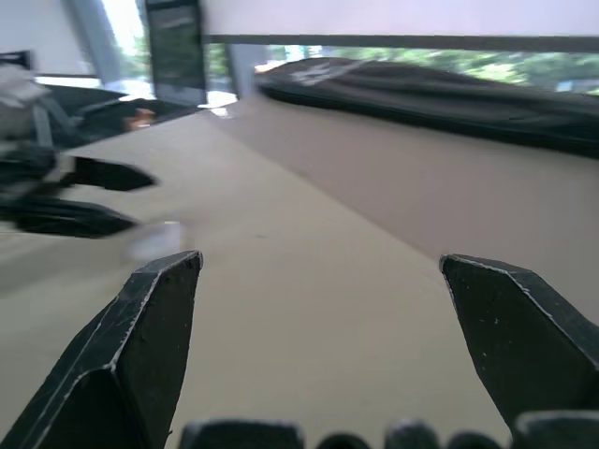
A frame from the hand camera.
case position in the image: (154, 239)
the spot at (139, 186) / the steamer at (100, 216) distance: can't see any steamer
